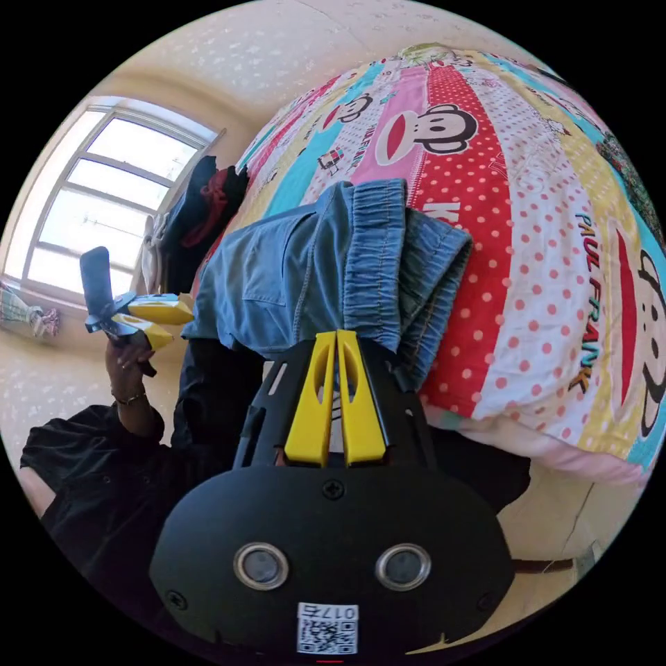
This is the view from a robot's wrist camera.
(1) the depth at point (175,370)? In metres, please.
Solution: 1.33
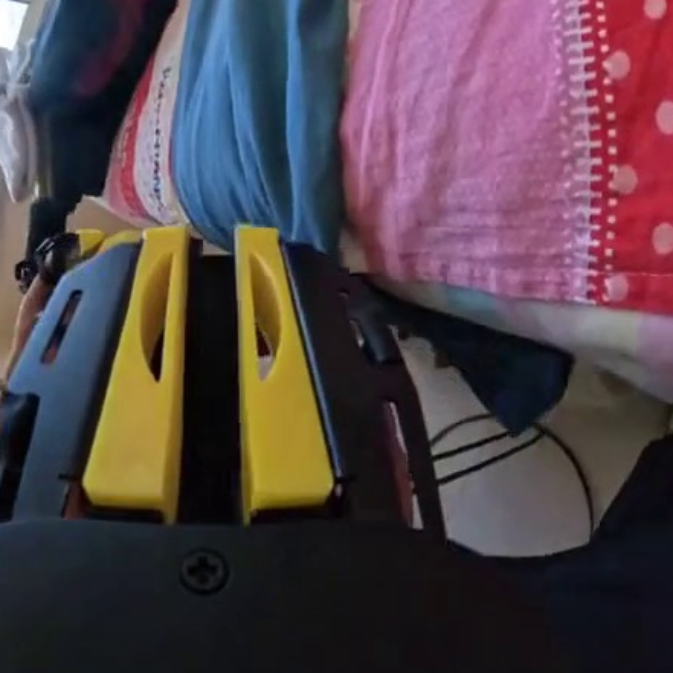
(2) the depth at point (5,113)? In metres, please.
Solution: 0.51
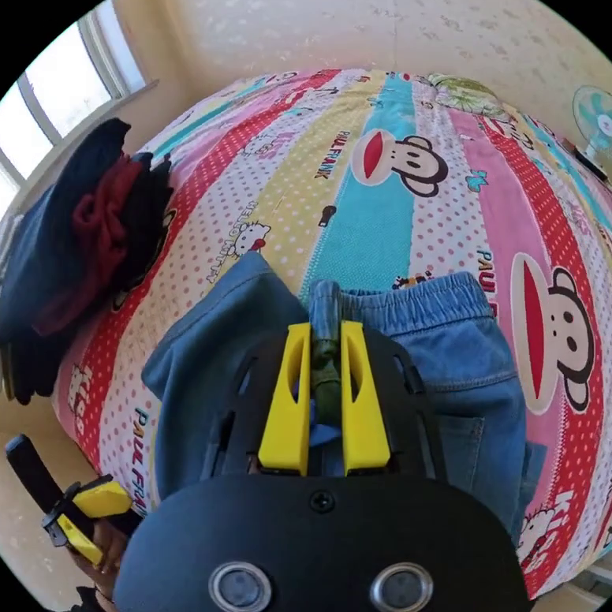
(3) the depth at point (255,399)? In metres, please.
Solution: 0.07
